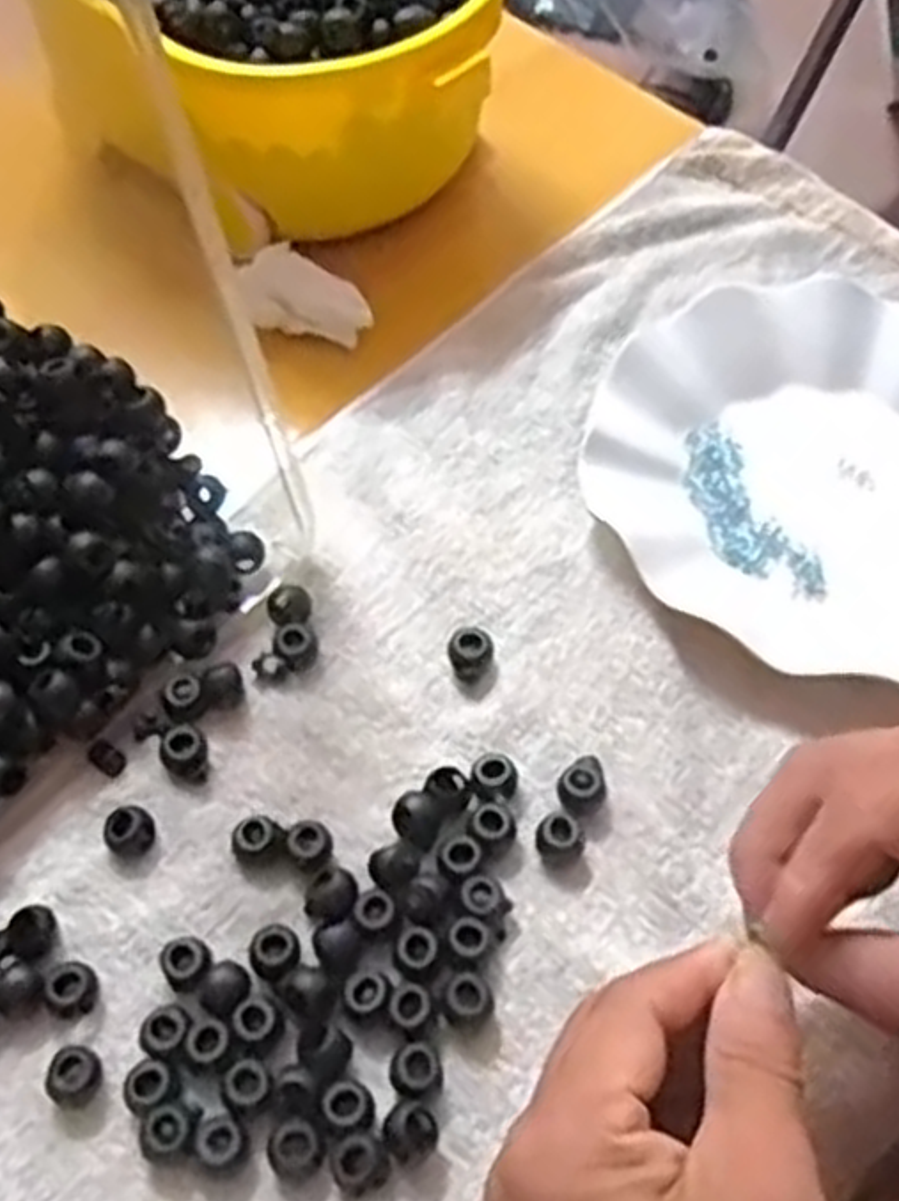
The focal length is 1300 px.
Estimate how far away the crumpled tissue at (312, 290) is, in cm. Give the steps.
Opposite edges: (235, 266), (359, 343)
Physical size ~ 6.1 cm
Apparent size = sqrt((359 - 235)**2 + (343 - 266)**2) = 146 px
Depth = focal length * physical size / apparent size = 1300 * 6.1 / 146 = 54.3 cm
